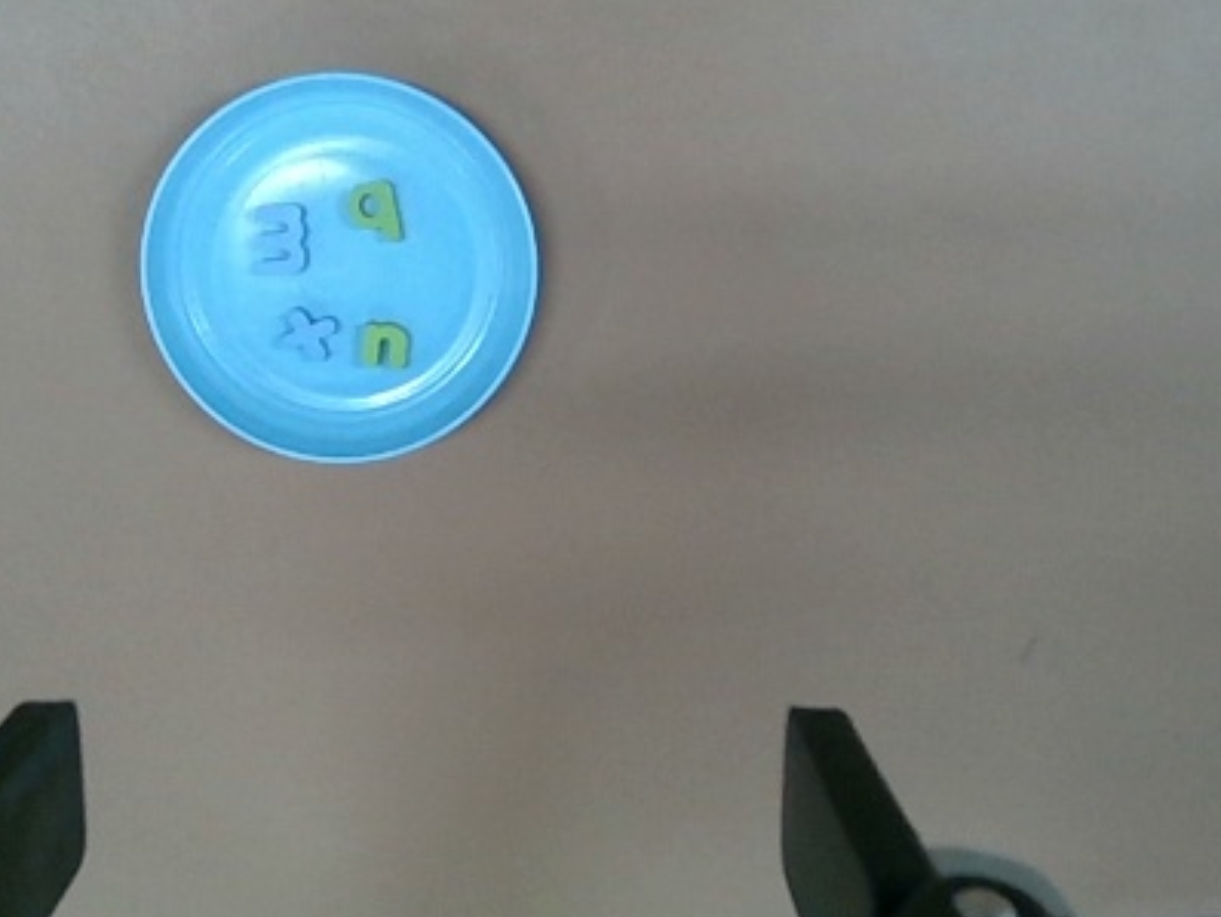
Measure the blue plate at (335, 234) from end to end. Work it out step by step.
Real size ≈ 19.9 cm
Edge pixels: (142, 268), (535, 268)
Apparent size = 535 − 142 = 393 px
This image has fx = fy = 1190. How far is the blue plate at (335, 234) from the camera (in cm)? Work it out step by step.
Distance from the camera = focal length × real size ÷ apparent size = 1190 × 19.9 ÷ 393 = 60.3 cm
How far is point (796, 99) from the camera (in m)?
0.63
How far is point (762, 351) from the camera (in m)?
0.65
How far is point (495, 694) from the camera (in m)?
0.68
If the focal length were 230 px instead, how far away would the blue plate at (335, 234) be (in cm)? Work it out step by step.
Distance from the camera = focal length × real size ÷ apparent size = 230 × 19.9 ÷ 393 = 11.6 cm
